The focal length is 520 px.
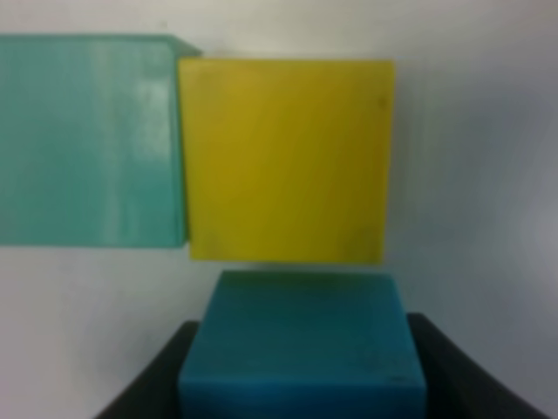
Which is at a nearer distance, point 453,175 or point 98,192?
point 98,192

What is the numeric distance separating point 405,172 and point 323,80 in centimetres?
5.4

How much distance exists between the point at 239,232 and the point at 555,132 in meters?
0.091

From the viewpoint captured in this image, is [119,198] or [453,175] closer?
[119,198]

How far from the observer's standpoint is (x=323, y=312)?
11.6cm

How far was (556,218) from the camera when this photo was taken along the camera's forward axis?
0.144 m

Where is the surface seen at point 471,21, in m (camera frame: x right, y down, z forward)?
(0.048, -0.047, 0.131)

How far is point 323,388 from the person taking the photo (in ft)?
0.308

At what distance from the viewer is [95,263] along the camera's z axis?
0.145 m

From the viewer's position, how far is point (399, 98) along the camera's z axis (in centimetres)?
13.5

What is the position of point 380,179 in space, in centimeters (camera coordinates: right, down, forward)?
(2.0, -0.6, 10.0)

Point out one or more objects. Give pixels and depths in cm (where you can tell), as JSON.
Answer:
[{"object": "blue cube", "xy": [301, 345]}, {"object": "yellow cube", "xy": [287, 159], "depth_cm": 9.9}]

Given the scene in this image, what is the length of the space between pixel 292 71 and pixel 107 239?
4.7 cm

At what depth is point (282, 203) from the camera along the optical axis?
3.99 inches

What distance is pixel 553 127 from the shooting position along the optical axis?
138 mm

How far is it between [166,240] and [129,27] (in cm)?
5.9

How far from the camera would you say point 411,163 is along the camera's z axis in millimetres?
140
